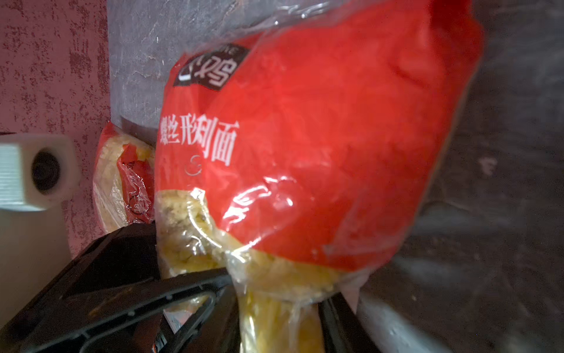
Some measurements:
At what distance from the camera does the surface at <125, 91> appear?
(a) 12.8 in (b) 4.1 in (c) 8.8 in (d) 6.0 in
a
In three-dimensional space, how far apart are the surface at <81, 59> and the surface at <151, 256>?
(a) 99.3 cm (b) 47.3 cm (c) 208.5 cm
b
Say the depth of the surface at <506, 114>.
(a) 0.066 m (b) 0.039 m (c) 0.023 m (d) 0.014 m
a
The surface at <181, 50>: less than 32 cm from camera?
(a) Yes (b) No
a
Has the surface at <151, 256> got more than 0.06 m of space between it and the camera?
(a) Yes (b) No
a
